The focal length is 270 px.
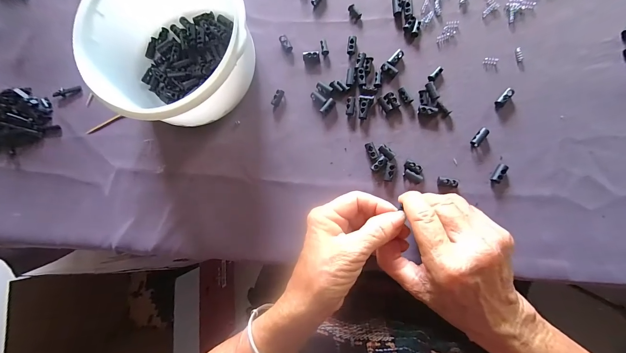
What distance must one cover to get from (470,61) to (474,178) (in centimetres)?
12.2

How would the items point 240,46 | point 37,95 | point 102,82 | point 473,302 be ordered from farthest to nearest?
point 37,95, point 102,82, point 240,46, point 473,302

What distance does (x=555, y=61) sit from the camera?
265 millimetres

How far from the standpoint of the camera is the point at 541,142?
0.260m

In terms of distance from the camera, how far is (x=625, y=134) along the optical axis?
25.0 centimetres

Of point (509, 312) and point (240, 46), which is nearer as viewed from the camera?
point (509, 312)

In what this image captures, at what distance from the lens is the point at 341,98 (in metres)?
0.288

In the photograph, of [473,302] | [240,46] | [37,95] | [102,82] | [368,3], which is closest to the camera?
[473,302]

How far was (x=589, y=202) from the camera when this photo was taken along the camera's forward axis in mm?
250

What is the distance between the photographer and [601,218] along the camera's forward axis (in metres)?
0.250

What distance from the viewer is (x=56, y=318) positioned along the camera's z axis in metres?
0.634

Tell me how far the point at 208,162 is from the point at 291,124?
10.3 cm

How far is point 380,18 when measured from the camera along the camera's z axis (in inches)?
11.51

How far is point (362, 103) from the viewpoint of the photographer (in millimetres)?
280

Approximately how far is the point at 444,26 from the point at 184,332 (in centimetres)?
66.2

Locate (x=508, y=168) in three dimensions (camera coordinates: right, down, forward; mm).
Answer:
(195, -8, 264)

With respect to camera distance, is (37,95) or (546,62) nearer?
(546,62)

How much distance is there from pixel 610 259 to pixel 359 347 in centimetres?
24.9

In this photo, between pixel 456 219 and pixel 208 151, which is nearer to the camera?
pixel 456 219

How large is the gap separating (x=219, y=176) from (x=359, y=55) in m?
0.203

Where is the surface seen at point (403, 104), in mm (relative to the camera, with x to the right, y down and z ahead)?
(96, -76, 281)

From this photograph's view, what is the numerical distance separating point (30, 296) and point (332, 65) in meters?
0.791

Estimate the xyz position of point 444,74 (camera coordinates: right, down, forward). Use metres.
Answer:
(0.138, -0.107, 0.279)
